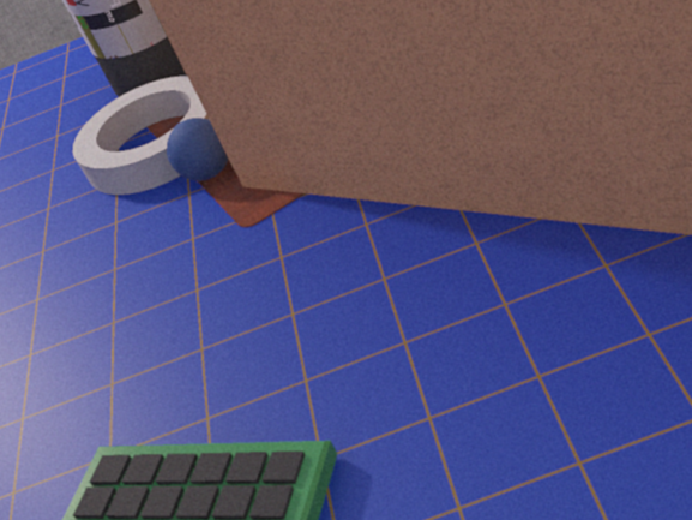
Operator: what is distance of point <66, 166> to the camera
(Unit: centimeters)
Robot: I'd estimate 79.7 cm.
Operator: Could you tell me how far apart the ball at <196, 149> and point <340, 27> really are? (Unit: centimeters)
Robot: I get 17.9 cm.
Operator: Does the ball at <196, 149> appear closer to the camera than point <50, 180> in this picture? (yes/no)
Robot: Yes.
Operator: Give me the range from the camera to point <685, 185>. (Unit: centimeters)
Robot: 48.9 cm, roughly.
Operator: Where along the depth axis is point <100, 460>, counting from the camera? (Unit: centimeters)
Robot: Somewhere near 50.8 cm.
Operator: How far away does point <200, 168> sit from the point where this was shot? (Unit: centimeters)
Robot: Its depth is about 68.5 cm.
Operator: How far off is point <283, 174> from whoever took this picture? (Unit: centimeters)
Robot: It's roughly 65.2 cm from the lens.
